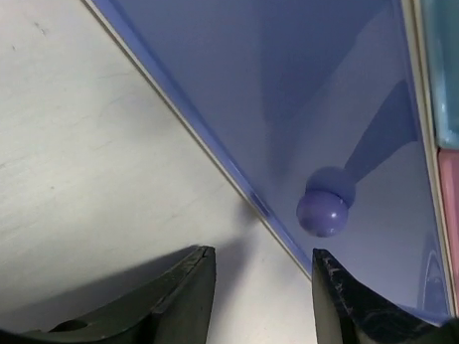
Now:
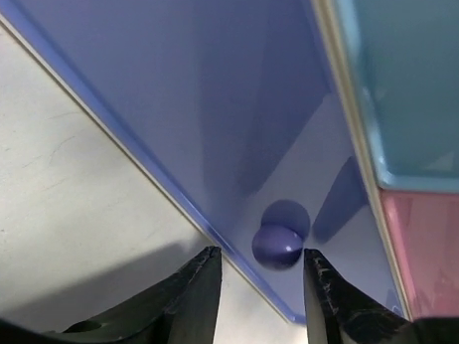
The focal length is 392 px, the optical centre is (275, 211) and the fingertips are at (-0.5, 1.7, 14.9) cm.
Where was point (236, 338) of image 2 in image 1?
[270, 312]
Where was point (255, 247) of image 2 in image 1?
[300, 213]
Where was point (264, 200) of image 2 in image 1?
[310, 163]
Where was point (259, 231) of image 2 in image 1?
[304, 197]
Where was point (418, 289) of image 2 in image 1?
out of view
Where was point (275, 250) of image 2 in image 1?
[319, 217]
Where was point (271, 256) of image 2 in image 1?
[316, 222]
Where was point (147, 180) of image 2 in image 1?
[194, 141]
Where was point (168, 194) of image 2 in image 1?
[214, 157]
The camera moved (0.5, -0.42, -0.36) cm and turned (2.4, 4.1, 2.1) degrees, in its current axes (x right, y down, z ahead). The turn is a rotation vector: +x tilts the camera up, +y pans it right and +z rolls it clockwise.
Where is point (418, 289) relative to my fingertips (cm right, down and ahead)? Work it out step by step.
In image 1: out of view, so can't triangulate
Depth: about 15.1 cm
Right of the camera = (x - centre x) * depth / focal length = (418 - 275) * 15.1 / 392 = 5.5 cm
Down from the camera = (y - centre y) * depth / focal length = (289 - 211) * 15.1 / 392 = 3.0 cm
From the fingertips = (right, down, depth) - fingertips = (5.5, 3.0, 15.1) - (-0.5, 1.7, 14.9) = (6.0, 1.3, 0.2) cm
Is that point where the fingertips would close? no
